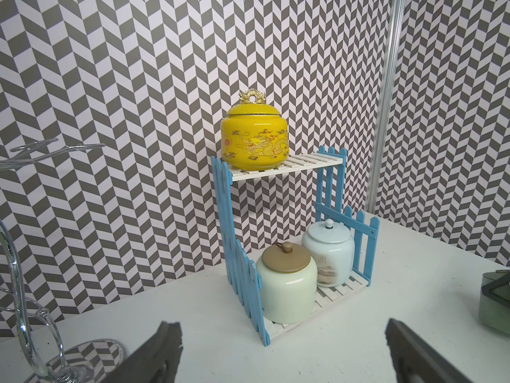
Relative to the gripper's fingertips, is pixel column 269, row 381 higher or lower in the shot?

lower

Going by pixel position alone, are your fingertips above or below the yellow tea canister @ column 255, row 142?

below

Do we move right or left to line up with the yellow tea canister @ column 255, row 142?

left

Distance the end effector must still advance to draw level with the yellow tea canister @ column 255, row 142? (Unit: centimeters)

31.3

